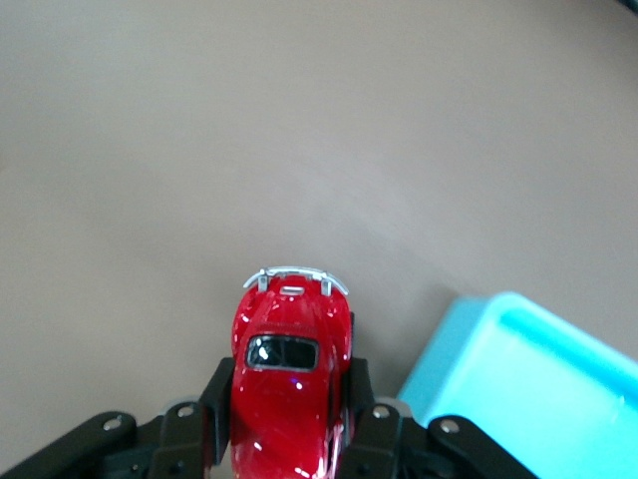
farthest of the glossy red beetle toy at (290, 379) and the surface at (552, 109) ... The surface at (552, 109).
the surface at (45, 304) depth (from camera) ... 343 mm.
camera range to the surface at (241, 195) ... 339 mm.
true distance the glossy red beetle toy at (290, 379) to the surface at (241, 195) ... 239 mm.
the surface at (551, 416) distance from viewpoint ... 315 mm.
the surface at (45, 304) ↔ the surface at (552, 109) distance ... 479 mm.
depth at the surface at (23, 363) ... 341 mm.
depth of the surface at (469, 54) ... 336 mm.
